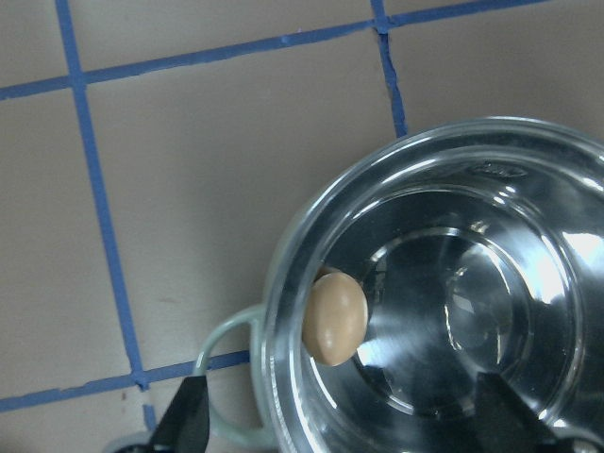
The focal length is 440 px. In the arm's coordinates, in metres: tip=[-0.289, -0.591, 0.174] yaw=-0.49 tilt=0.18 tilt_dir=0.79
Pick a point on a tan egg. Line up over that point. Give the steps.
Tan egg: pixel (334, 327)
Where the gripper would land: (317, 332)
Error right in the picture ≈ 0.011 m
Error up in the picture ≈ 0.003 m
Picture right, in the arm's axes = (cos(yaw), sin(yaw)) = (cos(-0.49), sin(-0.49)) = (0.882, -0.471)
Picture up, in the arm's axes = (-sin(yaw), cos(yaw)) = (0.471, 0.882)
Move = error right · picture right + error up · picture up = 0.011 · (0.882, -0.471) + 0.003 · (0.471, 0.882) = (0.011, -0.003) m
Target = tip + move = (-0.289, -0.591) + (0.011, -0.003) = (-0.278, -0.594) m
Length of the move = √(0.011² + (-0.003)²) = 0.011 m
Lined up before the move (within 0.02 m)? 0.011 < 0.02, so yes
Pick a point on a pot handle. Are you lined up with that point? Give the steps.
Pot handle: pixel (252, 438)
Where the gripper would land: (317, 332)
Error right in the picture ≈ -0.038 m
Error up in the picture ≈ -0.046 m
Picture right, in the arm's axes = (cos(yaw), sin(yaw)) = (cos(-0.49), sin(-0.49)) = (0.882, -0.471)
Picture up, in the arm's axes = (-sin(yaw), cos(yaw)) = (0.471, 0.882)
Move = error right · picture right + error up · picture up = -0.038 · (0.882, -0.471) + (-0.046) · (0.471, 0.882) = (-0.055, -0.023) m
Target = tip + move = (-0.289, -0.591) + (-0.055, -0.023) = (-0.344, -0.614) m
Length of the move = √((-0.055)² + (-0.023)²) = 0.060 m
Lined up (within 0.02 m)? 0.060 ≥ 0.02, so no
